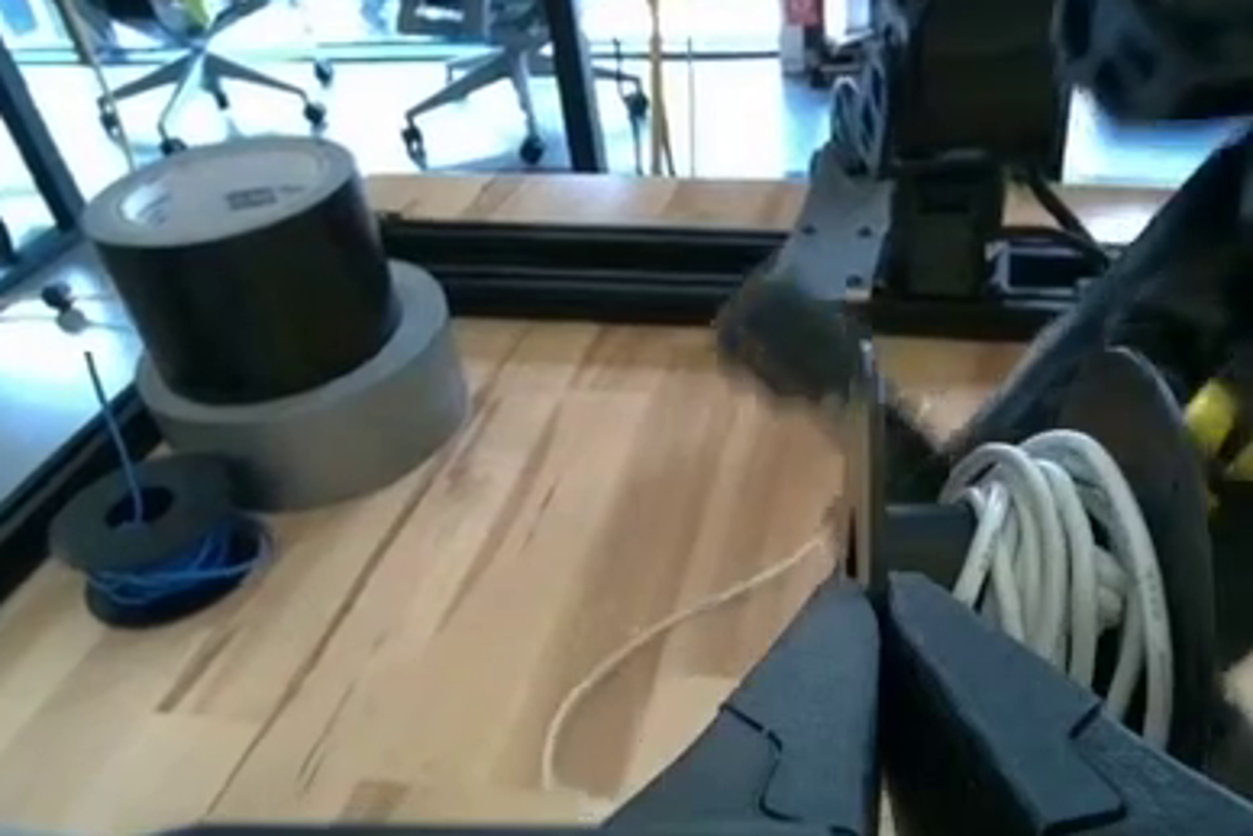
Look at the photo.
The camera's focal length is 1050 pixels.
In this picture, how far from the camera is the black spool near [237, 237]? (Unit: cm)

Approximately 39.4 cm.

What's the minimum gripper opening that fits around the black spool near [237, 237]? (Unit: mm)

Approximately 101 mm.

